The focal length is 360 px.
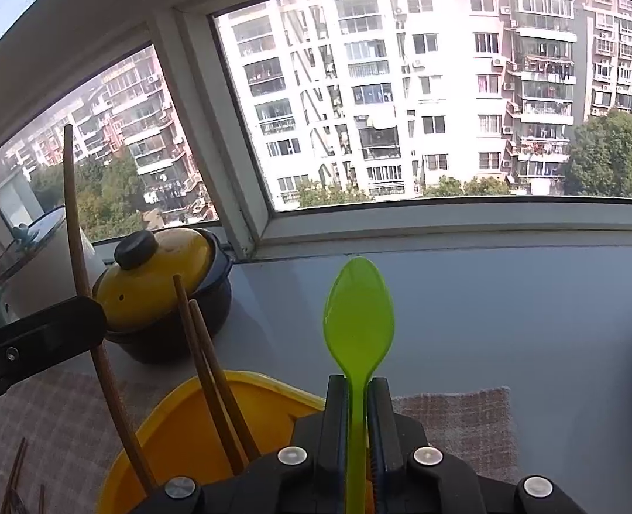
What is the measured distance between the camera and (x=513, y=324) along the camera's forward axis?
29.8 cm

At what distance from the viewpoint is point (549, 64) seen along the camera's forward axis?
0.295m

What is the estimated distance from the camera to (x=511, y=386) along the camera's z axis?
0.821 ft

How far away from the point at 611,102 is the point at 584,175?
10.8 cm

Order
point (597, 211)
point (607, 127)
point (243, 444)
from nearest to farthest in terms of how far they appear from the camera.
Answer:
point (243, 444) < point (607, 127) < point (597, 211)

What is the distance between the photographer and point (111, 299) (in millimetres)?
322

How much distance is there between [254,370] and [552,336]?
0.934ft

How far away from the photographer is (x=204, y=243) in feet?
1.215

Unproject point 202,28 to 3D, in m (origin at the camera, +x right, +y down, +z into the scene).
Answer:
(-0.130, -0.253, 0.325)

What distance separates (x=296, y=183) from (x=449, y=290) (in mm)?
236

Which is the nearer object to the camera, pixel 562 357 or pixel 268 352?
pixel 562 357

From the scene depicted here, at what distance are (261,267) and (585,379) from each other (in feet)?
1.258

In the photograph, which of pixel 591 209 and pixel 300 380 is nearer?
pixel 300 380

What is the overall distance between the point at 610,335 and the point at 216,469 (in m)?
0.347

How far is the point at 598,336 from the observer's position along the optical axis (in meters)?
0.256

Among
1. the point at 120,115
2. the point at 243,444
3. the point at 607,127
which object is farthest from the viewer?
the point at 120,115

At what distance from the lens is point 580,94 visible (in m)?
0.302

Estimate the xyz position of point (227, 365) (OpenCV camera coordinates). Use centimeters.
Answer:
(-8.9, 10.6, 34.1)

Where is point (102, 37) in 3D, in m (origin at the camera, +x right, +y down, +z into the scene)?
(-0.251, -0.257, 0.303)

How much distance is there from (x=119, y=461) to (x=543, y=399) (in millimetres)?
295

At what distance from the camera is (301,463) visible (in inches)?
2.82

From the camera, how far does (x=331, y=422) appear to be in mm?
87

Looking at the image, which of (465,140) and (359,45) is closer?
(359,45)
